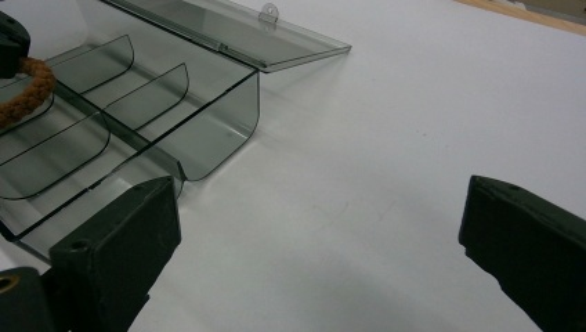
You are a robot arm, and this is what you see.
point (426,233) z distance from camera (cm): 15
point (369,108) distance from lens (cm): 21
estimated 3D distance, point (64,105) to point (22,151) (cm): 4
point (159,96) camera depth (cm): 19
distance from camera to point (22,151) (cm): 17
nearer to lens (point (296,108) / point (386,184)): point (386,184)
